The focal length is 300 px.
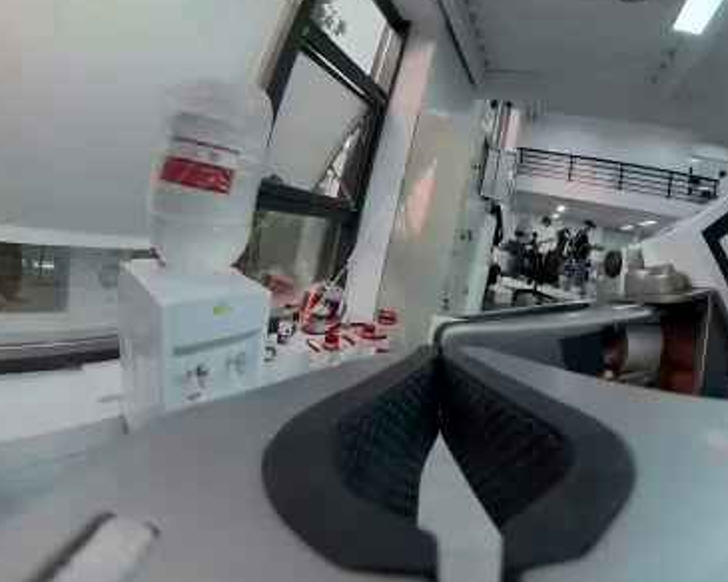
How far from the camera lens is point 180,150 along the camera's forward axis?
0.570 metres

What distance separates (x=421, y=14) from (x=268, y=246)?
1949mm

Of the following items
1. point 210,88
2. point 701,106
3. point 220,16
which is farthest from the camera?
point 701,106

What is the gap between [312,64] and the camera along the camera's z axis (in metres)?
1.337

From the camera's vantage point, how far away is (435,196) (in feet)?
5.695

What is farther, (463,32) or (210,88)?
(463,32)

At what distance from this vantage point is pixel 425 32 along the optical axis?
1633 millimetres

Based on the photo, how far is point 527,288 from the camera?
12.842 feet

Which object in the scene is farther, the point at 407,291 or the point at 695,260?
the point at 407,291

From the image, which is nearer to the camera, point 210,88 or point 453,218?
point 210,88

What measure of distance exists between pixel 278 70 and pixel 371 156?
3.070ft

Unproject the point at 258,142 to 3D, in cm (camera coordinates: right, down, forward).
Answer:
(-26.3, -33.1, 65.4)

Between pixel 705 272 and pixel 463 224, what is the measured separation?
183.3 cm

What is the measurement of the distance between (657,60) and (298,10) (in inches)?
111.75

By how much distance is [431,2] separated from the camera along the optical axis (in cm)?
140.1

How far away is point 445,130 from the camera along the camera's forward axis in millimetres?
1647

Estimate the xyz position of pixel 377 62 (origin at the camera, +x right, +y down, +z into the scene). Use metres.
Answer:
(0.024, -1.634, 1.787)

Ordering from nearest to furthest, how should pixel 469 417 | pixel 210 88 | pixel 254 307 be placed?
pixel 469 417, pixel 210 88, pixel 254 307

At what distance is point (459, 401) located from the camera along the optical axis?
9.9cm

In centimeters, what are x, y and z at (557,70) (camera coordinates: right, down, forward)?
(181.6, -207.8, 196.0)

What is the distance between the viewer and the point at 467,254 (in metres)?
2.057

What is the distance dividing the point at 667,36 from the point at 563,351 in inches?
112.58

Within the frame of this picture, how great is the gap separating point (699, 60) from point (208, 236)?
120.60 inches
